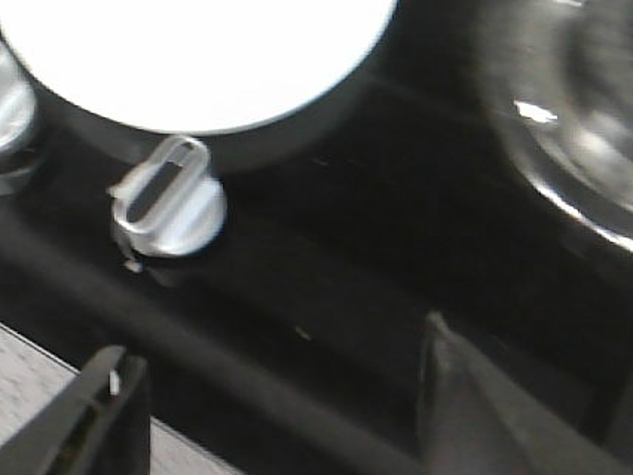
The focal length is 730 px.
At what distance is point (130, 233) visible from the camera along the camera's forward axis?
272mm

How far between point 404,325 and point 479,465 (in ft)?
0.675

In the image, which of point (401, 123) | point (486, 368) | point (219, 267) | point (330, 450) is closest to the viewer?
point (486, 368)

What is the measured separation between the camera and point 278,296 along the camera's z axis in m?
0.299

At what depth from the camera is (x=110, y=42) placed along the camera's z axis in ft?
1.096

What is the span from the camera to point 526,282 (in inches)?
11.97

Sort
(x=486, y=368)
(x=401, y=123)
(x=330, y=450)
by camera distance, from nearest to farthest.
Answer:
(x=486, y=368) → (x=330, y=450) → (x=401, y=123)

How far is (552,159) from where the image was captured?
31.4 centimetres

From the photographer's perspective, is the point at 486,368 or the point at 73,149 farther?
the point at 73,149

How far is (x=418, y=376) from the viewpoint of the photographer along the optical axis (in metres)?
0.290

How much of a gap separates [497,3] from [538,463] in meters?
0.307

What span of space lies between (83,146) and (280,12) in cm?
11.3

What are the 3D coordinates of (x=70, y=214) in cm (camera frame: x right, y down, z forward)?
(-10.6, -1.0, 31.0)

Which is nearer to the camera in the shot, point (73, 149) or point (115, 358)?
point (115, 358)

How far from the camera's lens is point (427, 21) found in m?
0.349

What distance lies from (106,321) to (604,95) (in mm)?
221

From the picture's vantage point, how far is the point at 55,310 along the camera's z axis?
295 mm

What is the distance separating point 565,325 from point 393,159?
96 mm

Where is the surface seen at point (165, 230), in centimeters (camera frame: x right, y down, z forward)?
(-5.8, -0.3, 28.1)

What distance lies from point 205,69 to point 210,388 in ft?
0.473

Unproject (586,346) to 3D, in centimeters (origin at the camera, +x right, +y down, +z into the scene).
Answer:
(10.4, 4.2, 29.6)

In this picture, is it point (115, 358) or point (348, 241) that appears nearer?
point (115, 358)

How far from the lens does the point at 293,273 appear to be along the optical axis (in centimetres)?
30.2
